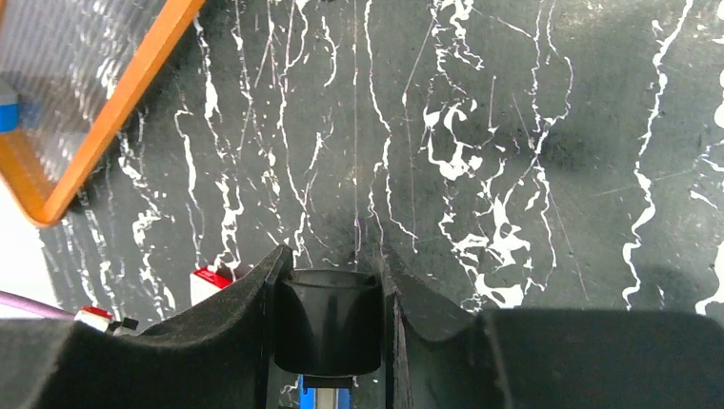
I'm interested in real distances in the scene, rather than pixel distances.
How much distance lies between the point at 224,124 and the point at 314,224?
10.4cm

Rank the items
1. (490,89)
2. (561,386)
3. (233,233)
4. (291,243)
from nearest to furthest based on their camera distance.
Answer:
(561,386) → (490,89) → (291,243) → (233,233)

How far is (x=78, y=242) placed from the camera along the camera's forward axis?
1.624 ft

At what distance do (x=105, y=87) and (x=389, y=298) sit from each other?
1.246 feet

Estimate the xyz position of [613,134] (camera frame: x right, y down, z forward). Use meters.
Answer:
(0.116, -0.032, 0.191)

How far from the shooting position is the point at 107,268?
0.479 m

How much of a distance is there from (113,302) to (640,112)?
559mm

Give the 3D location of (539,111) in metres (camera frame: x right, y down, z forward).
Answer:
(0.087, -0.046, 0.203)

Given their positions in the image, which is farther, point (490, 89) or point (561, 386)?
point (490, 89)

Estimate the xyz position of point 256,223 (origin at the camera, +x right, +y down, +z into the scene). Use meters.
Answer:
(-0.084, 0.016, 0.328)

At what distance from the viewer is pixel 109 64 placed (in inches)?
13.91

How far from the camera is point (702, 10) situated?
16.3 cm

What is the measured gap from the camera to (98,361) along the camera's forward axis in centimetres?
4.0

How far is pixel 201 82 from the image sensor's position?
309mm

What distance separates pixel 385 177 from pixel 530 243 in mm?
92

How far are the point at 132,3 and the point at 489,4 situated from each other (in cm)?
27.4

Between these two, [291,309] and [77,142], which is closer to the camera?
[291,309]

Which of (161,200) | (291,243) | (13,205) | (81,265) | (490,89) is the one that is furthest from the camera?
(13,205)

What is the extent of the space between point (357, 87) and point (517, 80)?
9.1 centimetres

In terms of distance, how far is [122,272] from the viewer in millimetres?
464

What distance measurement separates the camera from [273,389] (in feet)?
0.376

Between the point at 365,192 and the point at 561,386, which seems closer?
the point at 561,386

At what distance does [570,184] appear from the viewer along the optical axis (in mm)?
207
